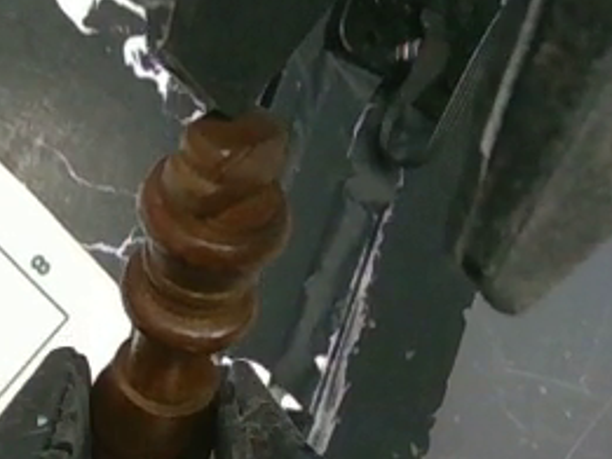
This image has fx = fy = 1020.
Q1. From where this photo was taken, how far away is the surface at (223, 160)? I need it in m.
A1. 0.101

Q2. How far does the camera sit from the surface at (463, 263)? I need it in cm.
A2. 7.5

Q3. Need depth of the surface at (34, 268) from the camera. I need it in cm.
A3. 32.2

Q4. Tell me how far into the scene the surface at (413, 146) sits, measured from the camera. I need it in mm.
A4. 412

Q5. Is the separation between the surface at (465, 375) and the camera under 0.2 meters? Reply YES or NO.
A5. NO

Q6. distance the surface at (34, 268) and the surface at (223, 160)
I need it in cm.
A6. 23.5

